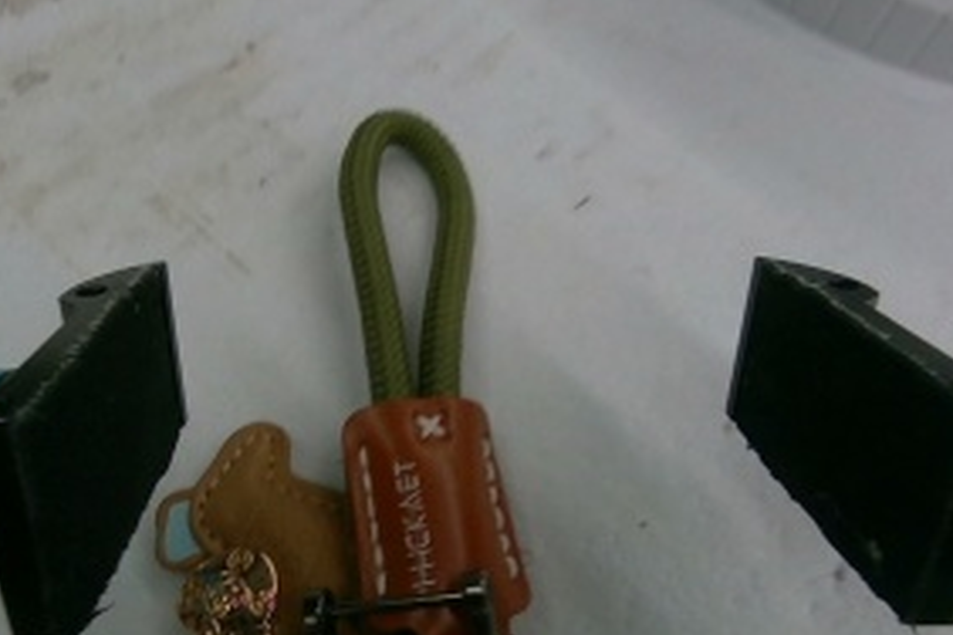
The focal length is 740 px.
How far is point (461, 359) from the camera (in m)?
0.129
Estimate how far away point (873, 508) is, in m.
0.081
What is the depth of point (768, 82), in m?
0.164
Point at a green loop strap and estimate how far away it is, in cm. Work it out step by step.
Location: (400, 130)
Edges: (352, 259), (470, 248)
Size in the image = √((470 - 352)² + (259 - 248)²) = 119 px
Real size ≈ 2.2 cm
Depth = focal length × real size / size in the image = 740 × 2.2 / 119 = 13.7 cm
